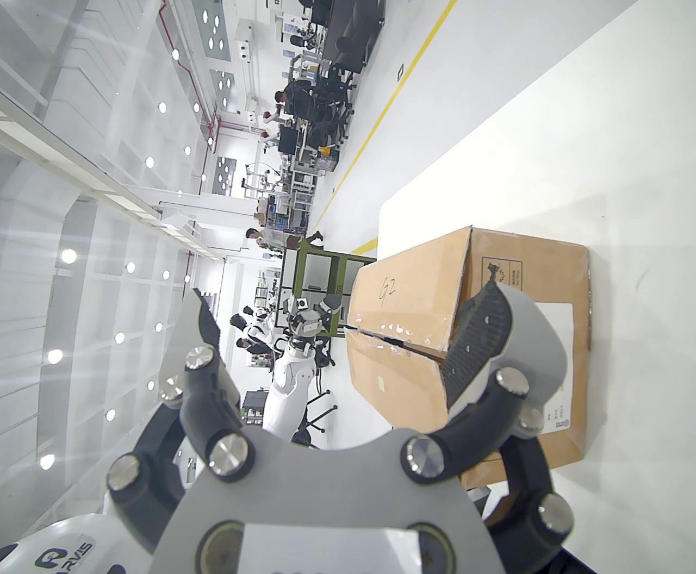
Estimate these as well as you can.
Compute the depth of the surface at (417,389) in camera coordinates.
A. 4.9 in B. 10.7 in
B.

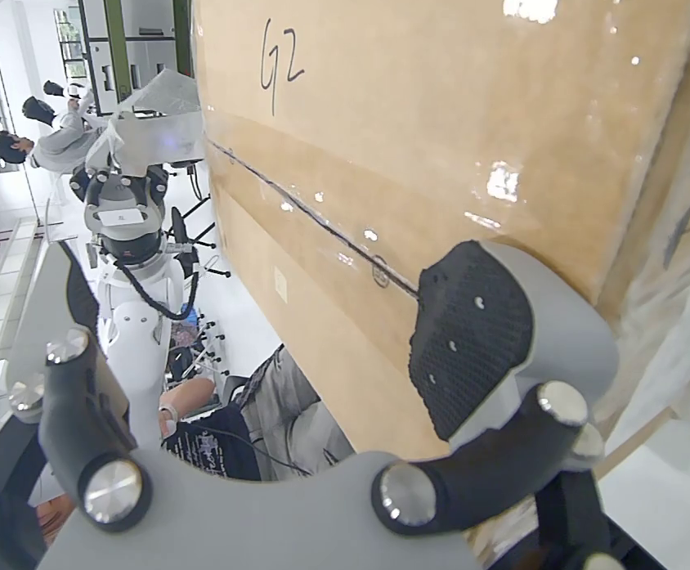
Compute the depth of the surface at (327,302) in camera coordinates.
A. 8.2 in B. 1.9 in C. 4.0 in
A.

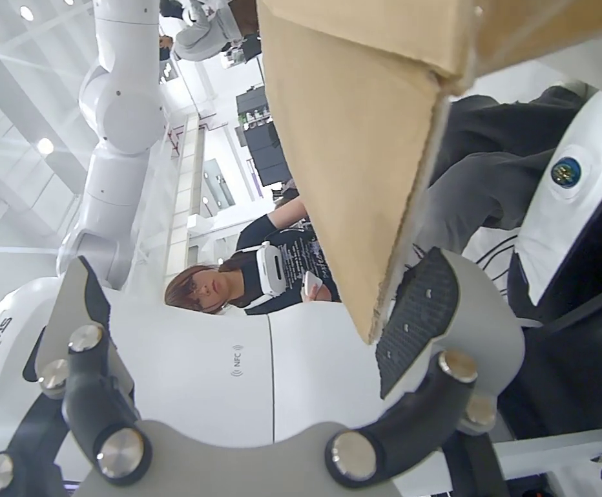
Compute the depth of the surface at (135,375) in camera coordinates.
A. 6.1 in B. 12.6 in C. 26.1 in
B.

